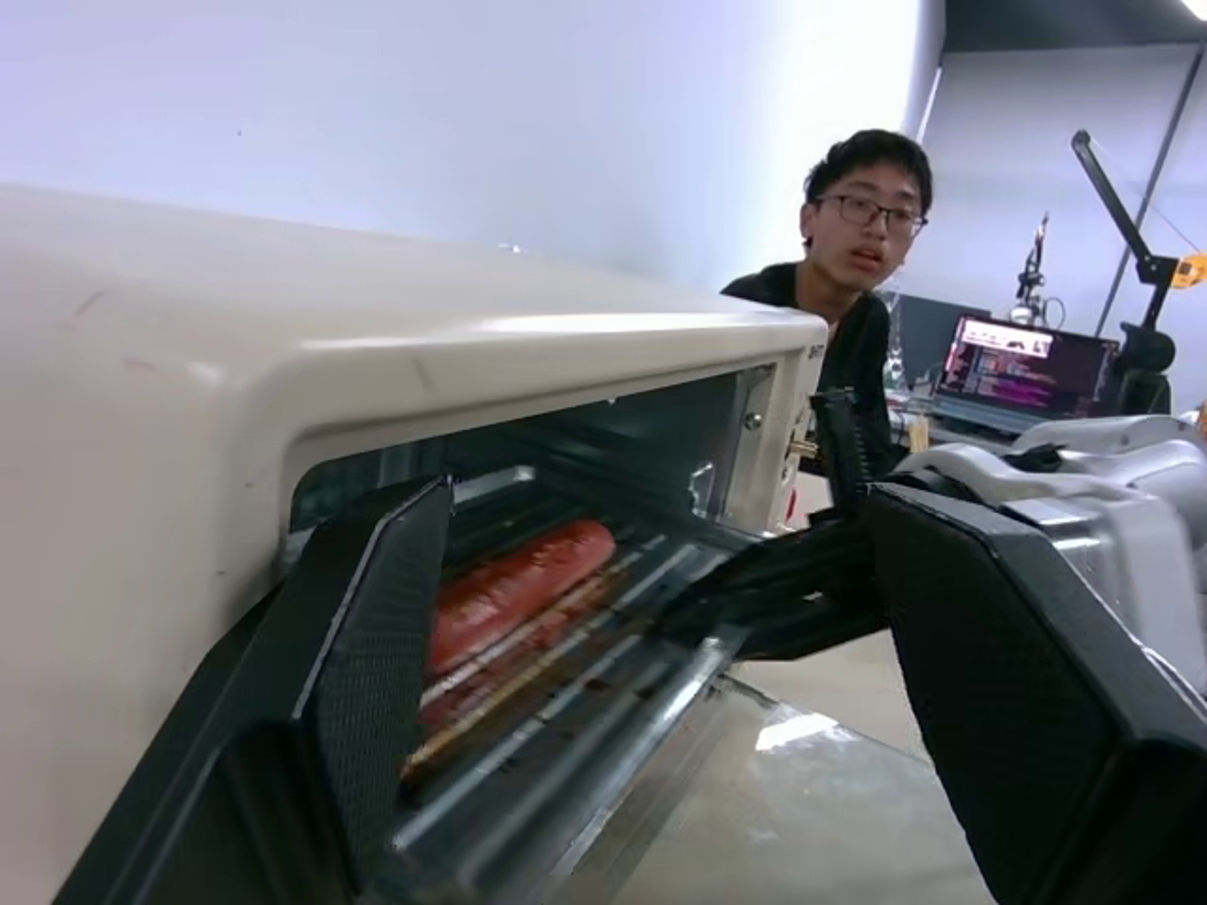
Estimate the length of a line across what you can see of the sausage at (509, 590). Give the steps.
Real span ≈ 2.2 cm
Edges: (492, 563), (528, 618)
Apparent span = √((528 - 492)² + (618 - 563)²) = 66 px
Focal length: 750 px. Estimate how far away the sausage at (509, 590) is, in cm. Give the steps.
Depth = focal length · real span / apparent span = 750 · 2.2 / 66 = 25.0 cm
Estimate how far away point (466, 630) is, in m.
0.222
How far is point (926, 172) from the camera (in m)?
0.982
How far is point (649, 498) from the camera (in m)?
0.366
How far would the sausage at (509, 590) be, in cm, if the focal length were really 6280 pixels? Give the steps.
Depth = focal length · real span / apparent span = 6280 · 2.2 / 66 = 209.3 cm
